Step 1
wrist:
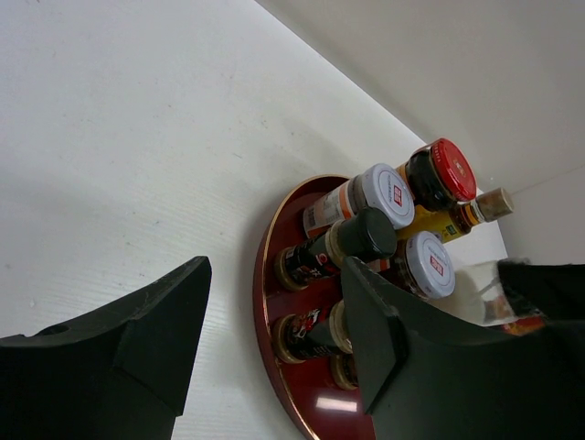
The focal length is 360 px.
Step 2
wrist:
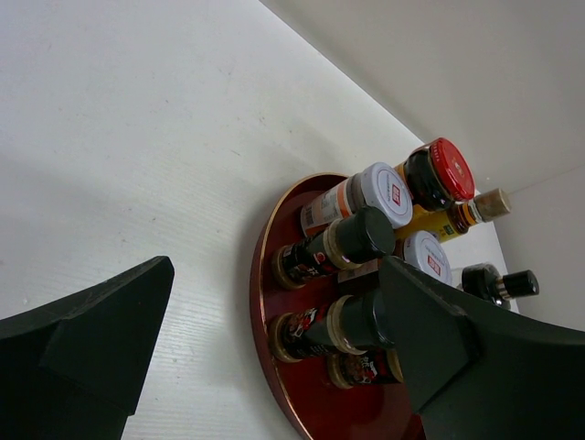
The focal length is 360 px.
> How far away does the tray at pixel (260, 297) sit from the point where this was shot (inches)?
10.8 inches
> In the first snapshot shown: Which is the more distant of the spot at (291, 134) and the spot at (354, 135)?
the spot at (354, 135)
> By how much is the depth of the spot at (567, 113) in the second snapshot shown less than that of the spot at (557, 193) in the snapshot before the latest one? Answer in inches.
5.7 inches
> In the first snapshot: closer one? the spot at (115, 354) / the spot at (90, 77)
the spot at (115, 354)
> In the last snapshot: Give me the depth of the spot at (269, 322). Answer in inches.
11.6 inches
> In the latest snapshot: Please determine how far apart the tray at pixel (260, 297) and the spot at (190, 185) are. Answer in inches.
4.3 inches
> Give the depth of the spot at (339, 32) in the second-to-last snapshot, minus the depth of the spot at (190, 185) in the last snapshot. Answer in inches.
10.3 inches
